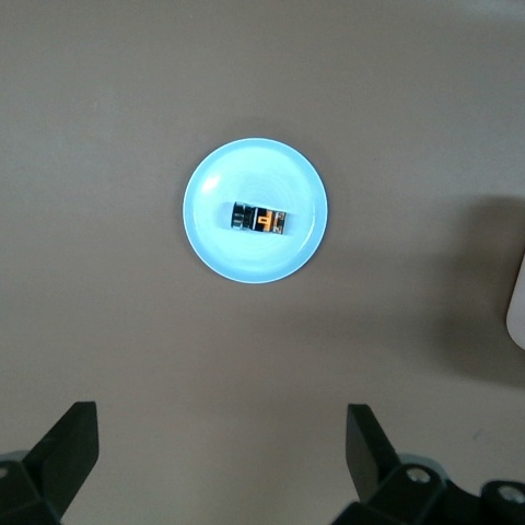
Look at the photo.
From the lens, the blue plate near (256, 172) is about 0.550 m away.
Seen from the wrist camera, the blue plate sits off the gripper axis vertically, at 0.151 m up.
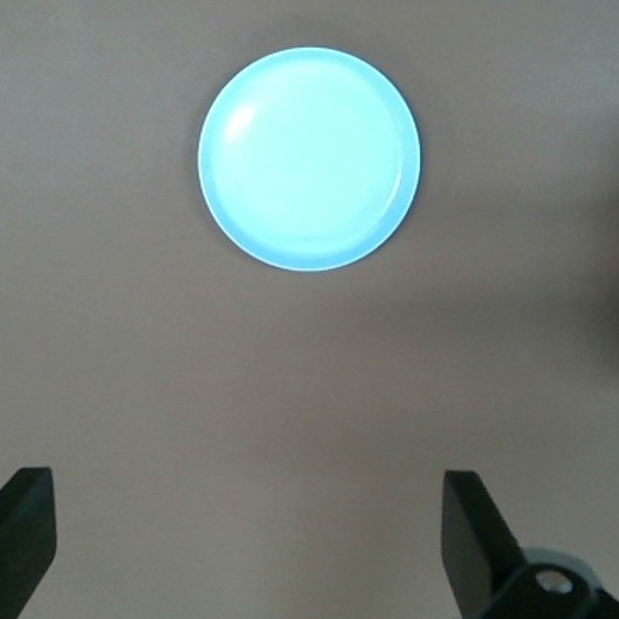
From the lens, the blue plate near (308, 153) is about 0.563 m away.
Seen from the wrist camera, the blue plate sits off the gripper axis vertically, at 0.116 m up.
